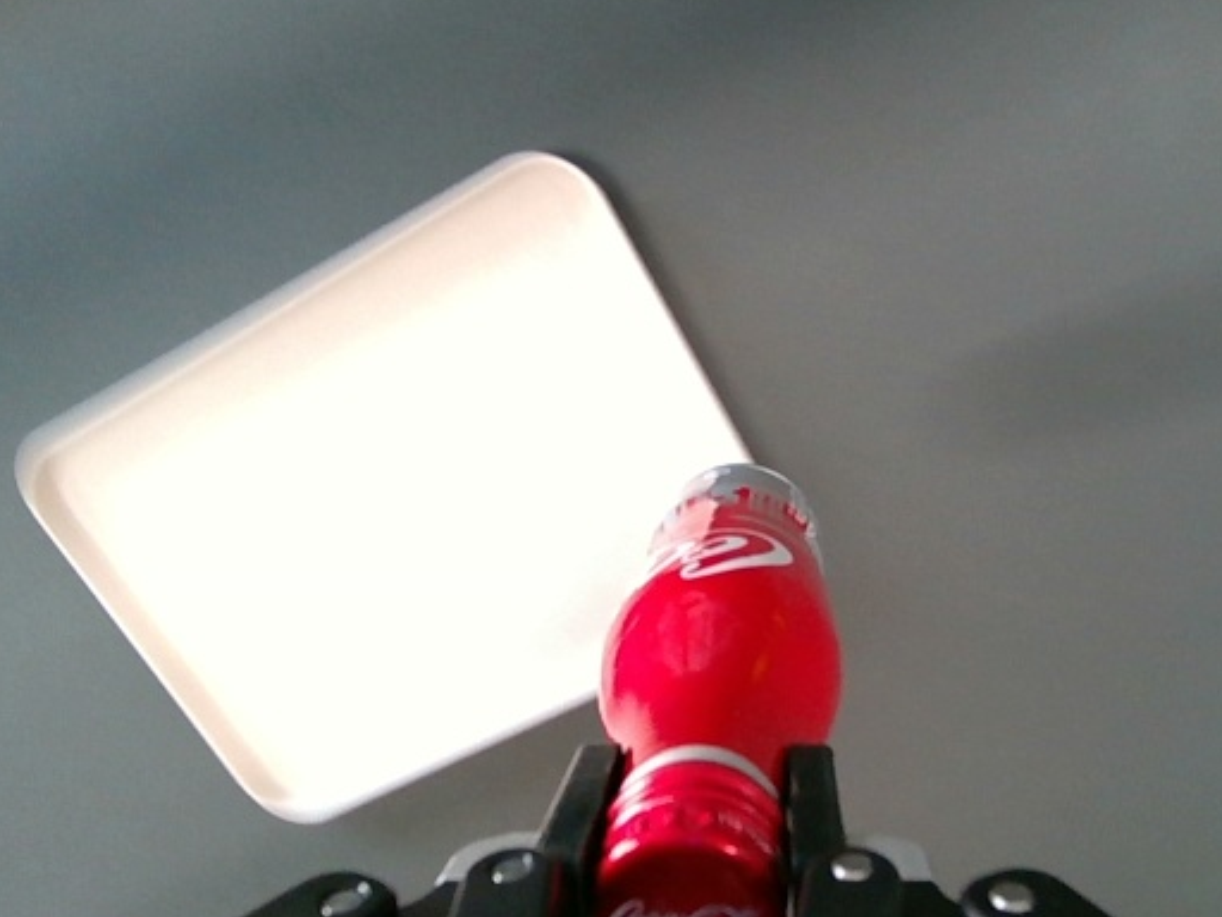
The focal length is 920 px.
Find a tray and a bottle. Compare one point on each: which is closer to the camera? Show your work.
Tray: at (361, 502), depth ≈ 48.4 cm
Bottle: at (717, 648), depth ≈ 16.3 cm
Compare the depths: 16.3 < 48.4
Closer to the camera: bottle
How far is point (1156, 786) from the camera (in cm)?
51.7
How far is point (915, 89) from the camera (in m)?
0.415
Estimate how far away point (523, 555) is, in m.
0.489
